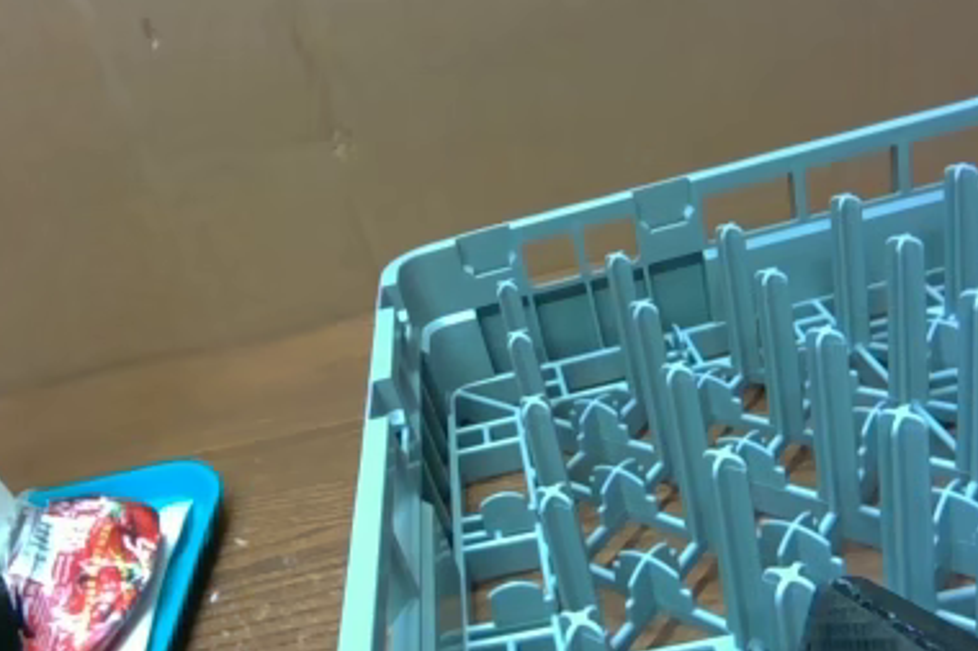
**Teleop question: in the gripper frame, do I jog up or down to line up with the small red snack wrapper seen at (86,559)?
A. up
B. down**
B

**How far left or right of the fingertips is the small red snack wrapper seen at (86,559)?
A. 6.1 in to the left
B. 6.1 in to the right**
A

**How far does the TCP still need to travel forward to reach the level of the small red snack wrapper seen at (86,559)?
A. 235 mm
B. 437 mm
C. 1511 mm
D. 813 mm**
A

